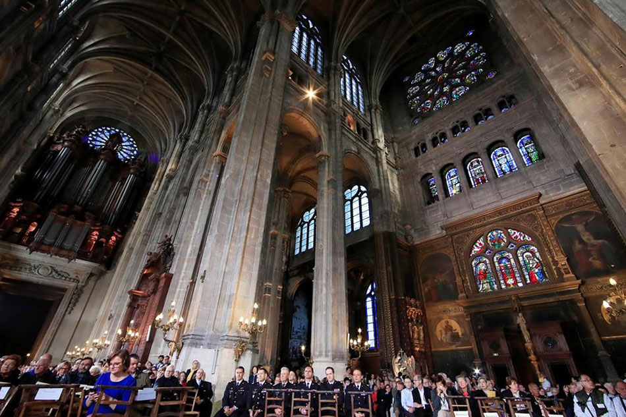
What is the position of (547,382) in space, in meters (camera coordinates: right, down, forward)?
(6.71, 4.97, 7.97)

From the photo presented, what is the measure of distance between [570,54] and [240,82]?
555 inches

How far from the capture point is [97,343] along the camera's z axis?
1263 centimetres

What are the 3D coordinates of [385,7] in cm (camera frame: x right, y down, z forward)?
(484, -1349, 1875)

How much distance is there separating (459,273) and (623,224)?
693 cm

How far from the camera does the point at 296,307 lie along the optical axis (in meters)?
19.2

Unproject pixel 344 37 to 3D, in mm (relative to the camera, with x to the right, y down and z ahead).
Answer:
(2042, -10945, 17844)

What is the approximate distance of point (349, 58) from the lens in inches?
820

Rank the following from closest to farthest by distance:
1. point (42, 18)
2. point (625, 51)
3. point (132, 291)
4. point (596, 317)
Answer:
point (625, 51), point (42, 18), point (596, 317), point (132, 291)

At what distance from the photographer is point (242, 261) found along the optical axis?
24.6 feet

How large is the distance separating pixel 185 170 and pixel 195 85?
28.3 feet

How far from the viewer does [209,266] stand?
749 cm

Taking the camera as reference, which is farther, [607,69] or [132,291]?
[132,291]

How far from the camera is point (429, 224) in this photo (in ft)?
49.9

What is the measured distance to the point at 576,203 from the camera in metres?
10.9

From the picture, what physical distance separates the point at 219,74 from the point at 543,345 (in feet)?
74.1

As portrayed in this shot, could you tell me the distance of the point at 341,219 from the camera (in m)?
11.5

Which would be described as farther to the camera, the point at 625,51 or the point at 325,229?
the point at 325,229

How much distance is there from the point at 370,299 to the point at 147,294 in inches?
477

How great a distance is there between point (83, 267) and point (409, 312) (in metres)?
19.8

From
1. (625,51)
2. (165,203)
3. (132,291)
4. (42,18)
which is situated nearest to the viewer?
(625,51)

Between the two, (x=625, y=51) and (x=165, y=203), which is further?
(x=165, y=203)

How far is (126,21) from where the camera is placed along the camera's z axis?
56.6 ft
